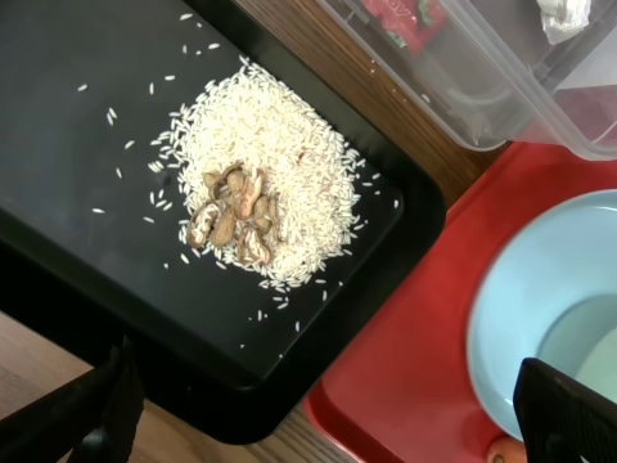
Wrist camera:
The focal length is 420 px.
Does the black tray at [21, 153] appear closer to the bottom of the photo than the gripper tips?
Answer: no
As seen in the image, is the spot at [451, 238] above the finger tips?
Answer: yes
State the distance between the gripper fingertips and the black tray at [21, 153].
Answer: 0.222 m
